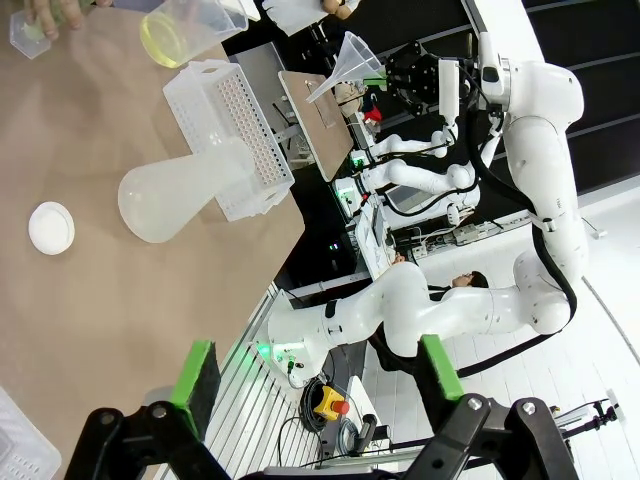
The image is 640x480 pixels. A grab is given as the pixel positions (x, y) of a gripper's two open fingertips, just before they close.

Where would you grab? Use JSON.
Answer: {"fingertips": [[204, 138], [227, 199]]}

